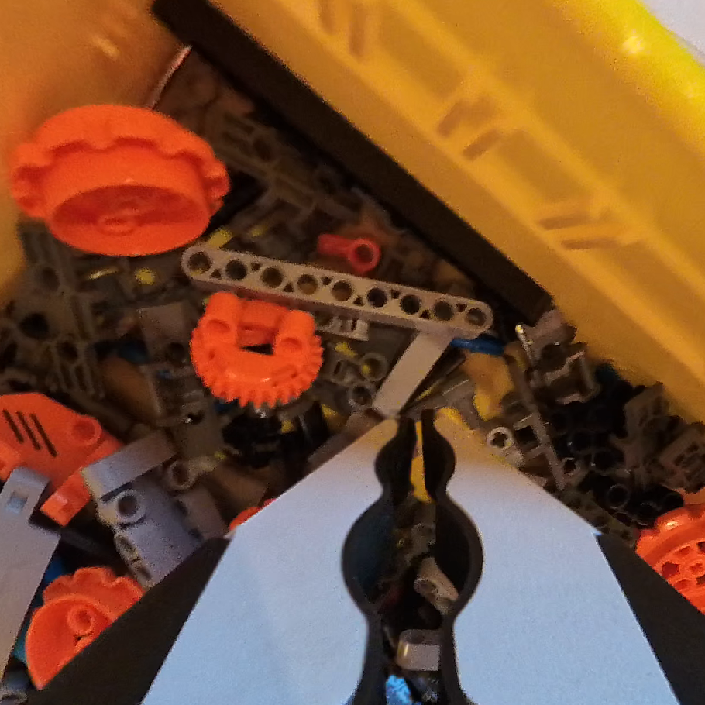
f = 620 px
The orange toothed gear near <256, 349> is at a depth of 155mm.
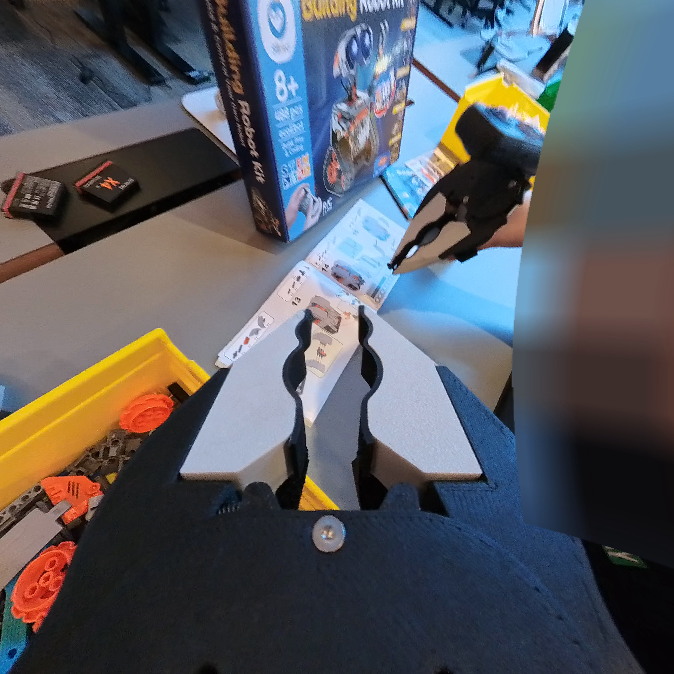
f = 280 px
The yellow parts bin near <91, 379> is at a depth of 183mm.
